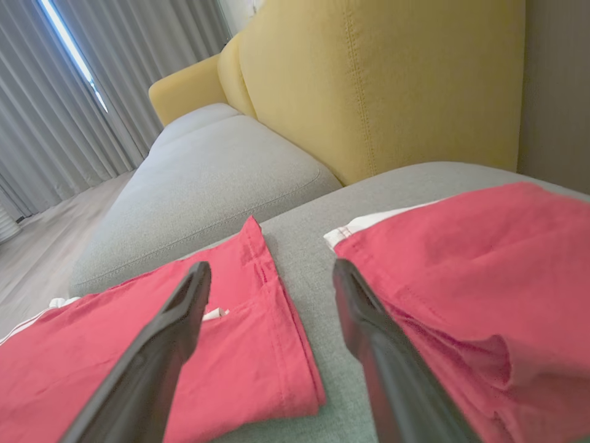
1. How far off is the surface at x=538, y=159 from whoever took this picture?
about 55.3 cm
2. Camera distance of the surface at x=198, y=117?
about 184.1 cm
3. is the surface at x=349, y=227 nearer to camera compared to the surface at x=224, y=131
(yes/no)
yes
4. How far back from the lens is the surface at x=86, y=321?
about 27.3 cm
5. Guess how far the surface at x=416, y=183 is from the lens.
about 35.4 cm
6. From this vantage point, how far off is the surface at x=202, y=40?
about 306.1 cm
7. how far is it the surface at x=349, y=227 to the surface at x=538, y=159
about 51.4 cm
